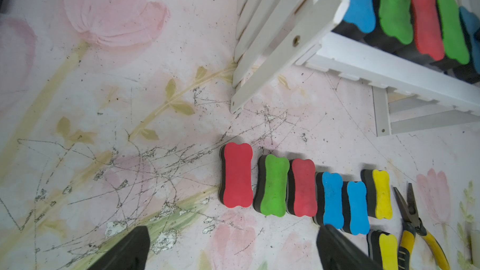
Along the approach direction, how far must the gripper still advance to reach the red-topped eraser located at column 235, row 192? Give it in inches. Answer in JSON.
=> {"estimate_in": 4}
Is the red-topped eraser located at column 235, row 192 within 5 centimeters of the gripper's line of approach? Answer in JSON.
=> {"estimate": false}
